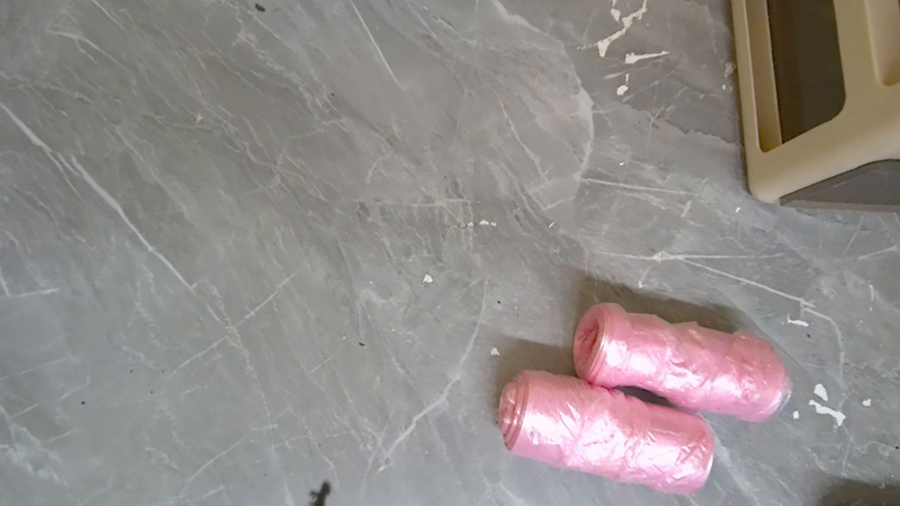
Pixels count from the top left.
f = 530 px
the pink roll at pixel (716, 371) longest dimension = 11 cm
